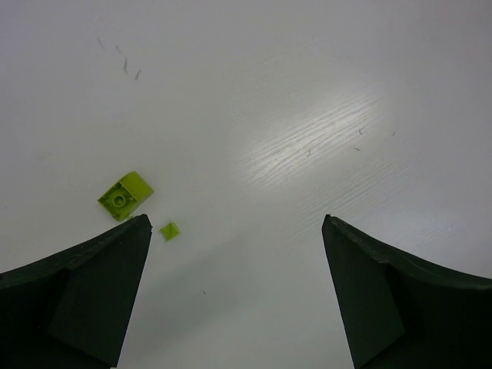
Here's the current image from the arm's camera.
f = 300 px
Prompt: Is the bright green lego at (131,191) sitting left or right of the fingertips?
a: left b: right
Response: a: left

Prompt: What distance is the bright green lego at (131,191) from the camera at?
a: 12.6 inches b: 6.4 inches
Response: a: 12.6 inches

